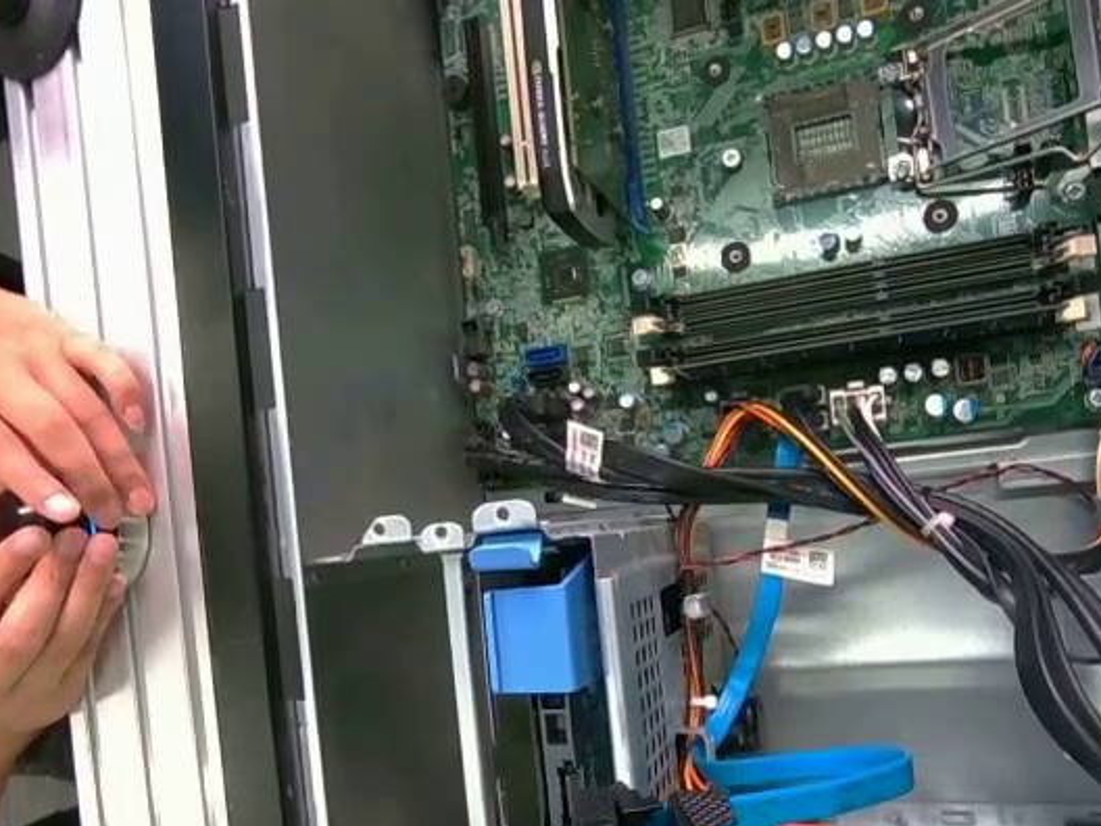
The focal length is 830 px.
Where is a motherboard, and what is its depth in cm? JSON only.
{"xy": [847, 188], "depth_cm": 31.0}
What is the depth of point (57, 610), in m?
0.410
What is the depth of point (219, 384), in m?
0.215
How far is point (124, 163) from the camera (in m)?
0.459
